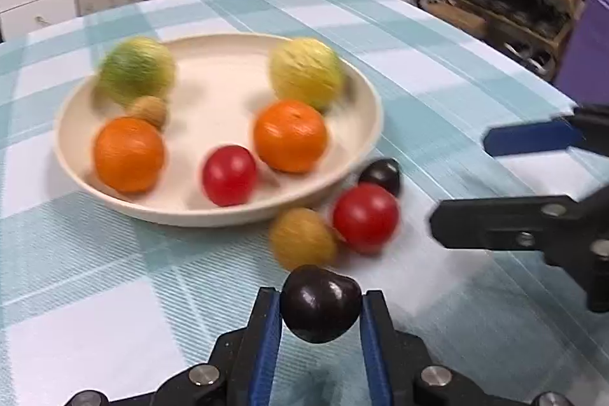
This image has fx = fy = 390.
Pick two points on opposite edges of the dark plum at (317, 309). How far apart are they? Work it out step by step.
Physical size: about 2.2 cm
Edge pixels: (306, 341), (331, 271)
Size in the image = sqrt((331 - 306)^2 + (341 - 271)^2) = 74 px
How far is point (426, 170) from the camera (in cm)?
28.1
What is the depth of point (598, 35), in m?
1.32
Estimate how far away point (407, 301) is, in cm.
20.1
